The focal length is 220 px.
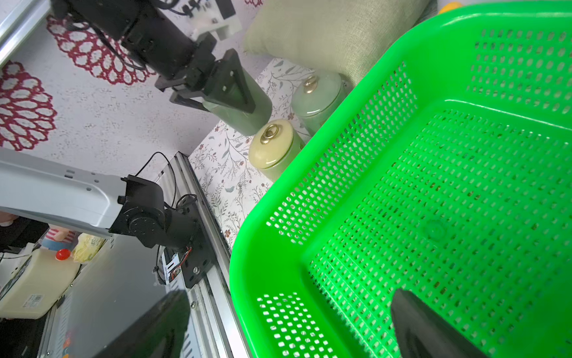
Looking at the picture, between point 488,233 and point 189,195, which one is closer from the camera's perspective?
point 488,233

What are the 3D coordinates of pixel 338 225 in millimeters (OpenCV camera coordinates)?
(71, 59, 298)

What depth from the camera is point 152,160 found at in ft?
2.157

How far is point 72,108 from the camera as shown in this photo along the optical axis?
51.5 centimetres

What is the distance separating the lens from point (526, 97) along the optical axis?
8.80 inches

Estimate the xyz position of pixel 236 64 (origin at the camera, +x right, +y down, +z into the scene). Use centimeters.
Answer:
(-6.3, -13.6, 28.1)

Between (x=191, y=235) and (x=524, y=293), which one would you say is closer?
(x=524, y=293)

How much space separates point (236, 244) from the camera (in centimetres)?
24.9

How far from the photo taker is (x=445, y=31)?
0.239 meters

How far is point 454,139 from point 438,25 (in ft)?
0.402

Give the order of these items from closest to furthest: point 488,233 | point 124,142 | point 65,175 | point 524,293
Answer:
point 524,293
point 488,233
point 65,175
point 124,142

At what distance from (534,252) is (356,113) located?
0.203 m

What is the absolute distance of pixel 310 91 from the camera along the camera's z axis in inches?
12.44

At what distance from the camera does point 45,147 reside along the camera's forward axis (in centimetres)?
52.6

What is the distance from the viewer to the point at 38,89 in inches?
18.68

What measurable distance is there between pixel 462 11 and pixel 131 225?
19.38 inches

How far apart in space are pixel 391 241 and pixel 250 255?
0.534 feet
